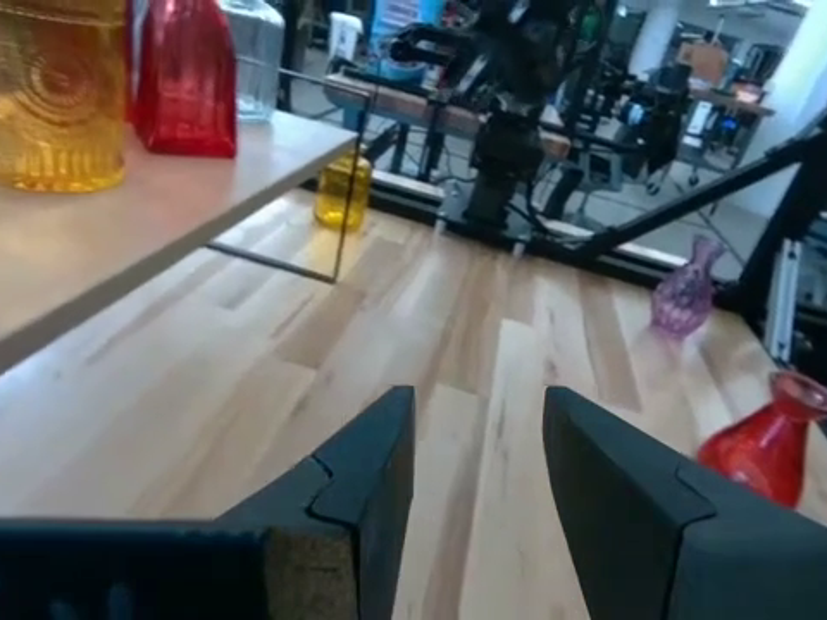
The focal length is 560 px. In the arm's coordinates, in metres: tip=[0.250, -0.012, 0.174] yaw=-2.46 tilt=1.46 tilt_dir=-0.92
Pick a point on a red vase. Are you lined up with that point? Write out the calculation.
Red vase: pixel (185, 109)
Going straight down, the gripper lands: below the image
Error right in the image ~ -0.158 m
Error up in the image ~ 0.251 m
Image right, in the arm's axes = (cos(yaw), sin(yaw)) = (cos(-2.46), sin(-2.46)) = (-0.777, -0.630)
Image up, in the arm's axes = (-sin(yaw), cos(yaw)) = (0.630, -0.777)
Move = error right * image right + error up * image up = -0.158 * (-0.777, -0.630) + 0.251 * (0.630, -0.777) = (0.281, -0.095) m
New position = tip + move = (0.250, -0.012) + (0.281, -0.095) = (0.531, -0.107) m
Distance to move = sqrt(0.281**2 + (-0.095)**2) = 0.297 m
Lined up (within 0.02 m)? 0.297 >= 0.02, so no
